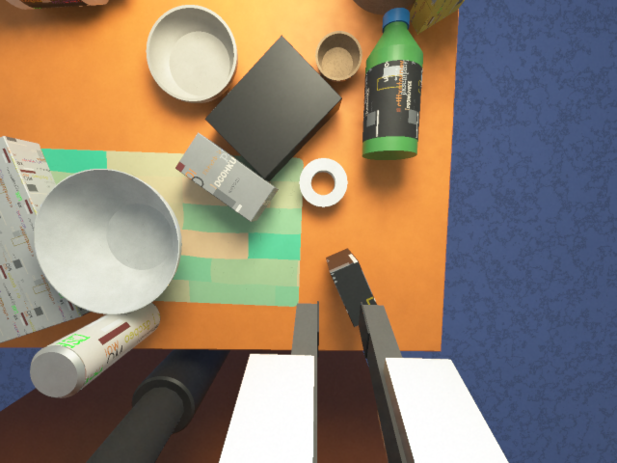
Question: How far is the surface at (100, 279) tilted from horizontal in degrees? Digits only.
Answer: 53

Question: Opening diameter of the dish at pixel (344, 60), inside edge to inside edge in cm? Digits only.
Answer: 5

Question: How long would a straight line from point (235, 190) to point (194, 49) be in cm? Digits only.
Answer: 20

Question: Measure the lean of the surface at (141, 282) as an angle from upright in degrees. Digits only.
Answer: 40

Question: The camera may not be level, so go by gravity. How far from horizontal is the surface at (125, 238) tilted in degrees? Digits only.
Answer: 0

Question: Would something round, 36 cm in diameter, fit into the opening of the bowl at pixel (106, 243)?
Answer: No.

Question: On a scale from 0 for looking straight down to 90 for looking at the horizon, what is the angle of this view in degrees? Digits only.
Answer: 6

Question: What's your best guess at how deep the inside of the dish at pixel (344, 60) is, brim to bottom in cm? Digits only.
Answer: 2

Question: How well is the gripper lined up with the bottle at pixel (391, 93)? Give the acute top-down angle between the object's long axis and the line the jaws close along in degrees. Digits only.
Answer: 89

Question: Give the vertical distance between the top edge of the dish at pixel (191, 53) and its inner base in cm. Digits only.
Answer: 2

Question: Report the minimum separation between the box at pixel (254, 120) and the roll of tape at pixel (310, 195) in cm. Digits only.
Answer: 2

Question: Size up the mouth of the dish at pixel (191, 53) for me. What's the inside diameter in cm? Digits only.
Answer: 10

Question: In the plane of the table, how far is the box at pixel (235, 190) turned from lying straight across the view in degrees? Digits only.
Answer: 36

